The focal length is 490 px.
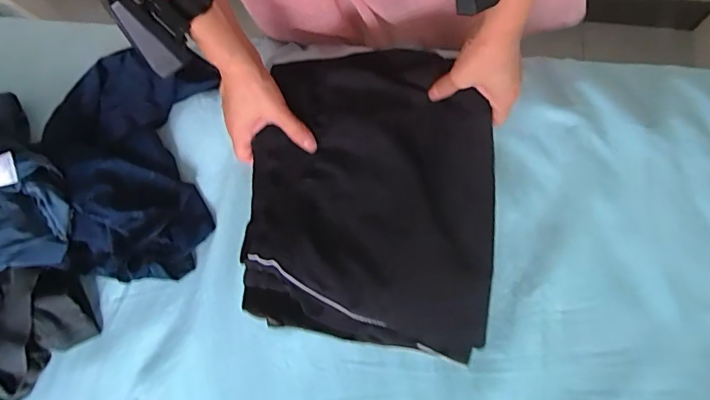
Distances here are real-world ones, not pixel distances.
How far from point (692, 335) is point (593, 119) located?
0.24 m

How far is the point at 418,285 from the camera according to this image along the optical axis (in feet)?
1.52

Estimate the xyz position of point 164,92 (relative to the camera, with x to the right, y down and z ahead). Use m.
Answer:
(-0.219, -0.123, 0.563)

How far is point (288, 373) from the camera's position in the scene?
0.50 metres

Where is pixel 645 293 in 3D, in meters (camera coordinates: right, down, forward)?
(0.297, 0.096, 0.490)

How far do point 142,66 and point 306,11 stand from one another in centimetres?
19.7

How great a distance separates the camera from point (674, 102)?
54.3 cm

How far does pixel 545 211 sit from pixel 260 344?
33.1cm

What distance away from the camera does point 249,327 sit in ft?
1.68

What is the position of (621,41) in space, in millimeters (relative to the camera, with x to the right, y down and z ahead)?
(609, -362, 1095)

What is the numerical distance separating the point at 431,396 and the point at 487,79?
0.31 m

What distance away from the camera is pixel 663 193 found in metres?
0.51

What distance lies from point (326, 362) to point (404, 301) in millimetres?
112

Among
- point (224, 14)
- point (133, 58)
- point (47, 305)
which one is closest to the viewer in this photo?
point (224, 14)

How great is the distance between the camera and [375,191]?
49.4cm

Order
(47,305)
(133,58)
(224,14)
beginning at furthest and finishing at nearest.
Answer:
(133,58)
(47,305)
(224,14)

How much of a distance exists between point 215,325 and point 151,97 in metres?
0.27

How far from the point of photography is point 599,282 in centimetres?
49.1

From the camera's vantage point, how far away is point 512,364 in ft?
1.58

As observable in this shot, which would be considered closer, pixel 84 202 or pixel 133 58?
pixel 84 202

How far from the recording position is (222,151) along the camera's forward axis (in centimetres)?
56.4

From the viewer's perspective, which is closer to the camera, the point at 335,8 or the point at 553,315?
the point at 553,315

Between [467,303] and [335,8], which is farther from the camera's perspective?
[335,8]
